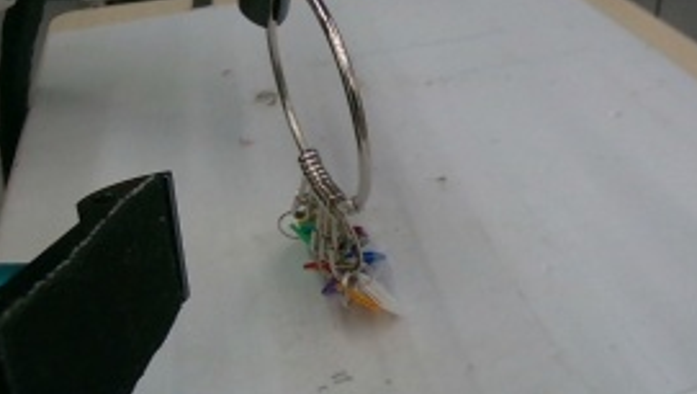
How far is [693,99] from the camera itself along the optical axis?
40.6cm

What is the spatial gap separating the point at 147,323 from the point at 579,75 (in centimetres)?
43.2

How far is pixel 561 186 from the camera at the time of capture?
34.1cm

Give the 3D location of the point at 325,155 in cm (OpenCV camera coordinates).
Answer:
(-1.5, -2.8, 37.3)

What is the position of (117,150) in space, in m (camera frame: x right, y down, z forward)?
(-0.155, -0.032, 0.386)

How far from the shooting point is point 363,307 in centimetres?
28.1

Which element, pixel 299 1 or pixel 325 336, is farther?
pixel 299 1

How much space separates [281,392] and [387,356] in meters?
0.049

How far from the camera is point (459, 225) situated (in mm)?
320

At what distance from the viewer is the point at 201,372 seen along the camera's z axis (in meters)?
0.261

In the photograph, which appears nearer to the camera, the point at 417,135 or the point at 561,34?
the point at 417,135

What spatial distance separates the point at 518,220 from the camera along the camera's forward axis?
322 mm

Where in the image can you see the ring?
[358,119]

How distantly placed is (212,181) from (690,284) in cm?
28.0

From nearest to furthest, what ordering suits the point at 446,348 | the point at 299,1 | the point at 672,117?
the point at 446,348 < the point at 672,117 < the point at 299,1

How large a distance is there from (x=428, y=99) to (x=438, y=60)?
0.062m

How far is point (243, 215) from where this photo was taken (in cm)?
33.5

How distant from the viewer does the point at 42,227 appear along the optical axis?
33.4 cm
